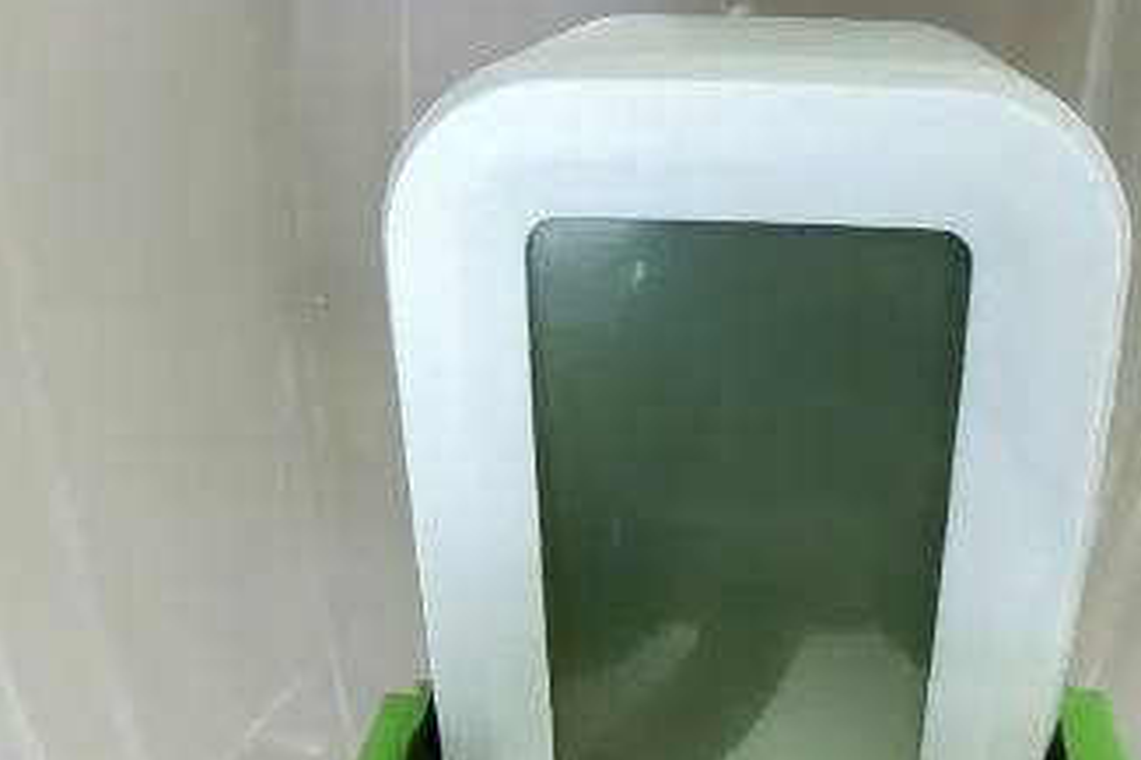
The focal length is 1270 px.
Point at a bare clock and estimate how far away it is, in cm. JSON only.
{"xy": [761, 618], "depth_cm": 11.7}
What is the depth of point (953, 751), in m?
0.120
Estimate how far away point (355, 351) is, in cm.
24.8
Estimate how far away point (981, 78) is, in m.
0.097
